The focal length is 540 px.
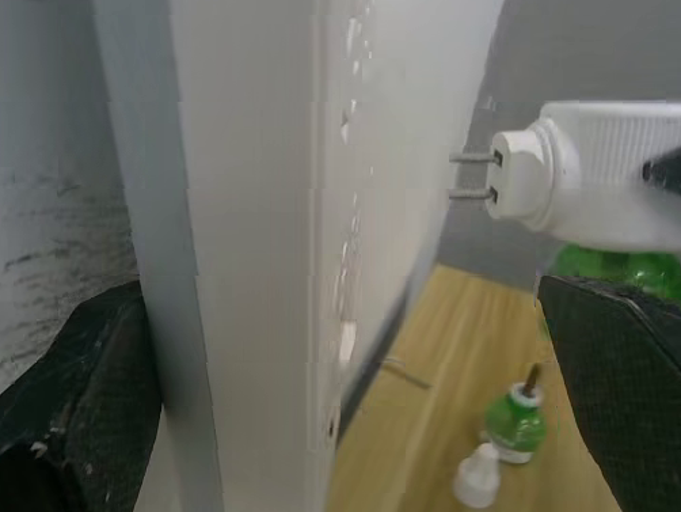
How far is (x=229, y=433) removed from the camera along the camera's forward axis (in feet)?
0.298

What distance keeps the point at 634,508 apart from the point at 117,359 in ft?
0.240

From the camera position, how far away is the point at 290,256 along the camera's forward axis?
0.073 m

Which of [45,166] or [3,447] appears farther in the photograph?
[45,166]

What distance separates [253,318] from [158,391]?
0.88 inches

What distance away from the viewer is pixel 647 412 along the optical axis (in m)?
0.071

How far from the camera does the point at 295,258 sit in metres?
0.073

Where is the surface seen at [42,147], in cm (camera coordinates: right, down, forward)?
(-4.5, -1.6, 7.8)

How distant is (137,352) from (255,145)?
0.116ft

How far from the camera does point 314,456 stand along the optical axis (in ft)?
0.315

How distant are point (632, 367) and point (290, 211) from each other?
0.051 m

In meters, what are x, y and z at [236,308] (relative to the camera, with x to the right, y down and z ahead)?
(-0.015, 0.007, 0.077)

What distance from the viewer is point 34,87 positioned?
7.4cm

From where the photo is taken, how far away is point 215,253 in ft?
0.234

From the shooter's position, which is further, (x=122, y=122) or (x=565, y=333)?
(x=565, y=333)

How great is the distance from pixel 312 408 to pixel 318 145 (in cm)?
4.5

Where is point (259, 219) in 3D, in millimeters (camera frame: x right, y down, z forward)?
(-11, -5, 70)

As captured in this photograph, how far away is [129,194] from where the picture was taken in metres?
0.070

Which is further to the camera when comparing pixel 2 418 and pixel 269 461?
pixel 269 461

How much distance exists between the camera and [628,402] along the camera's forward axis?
75mm
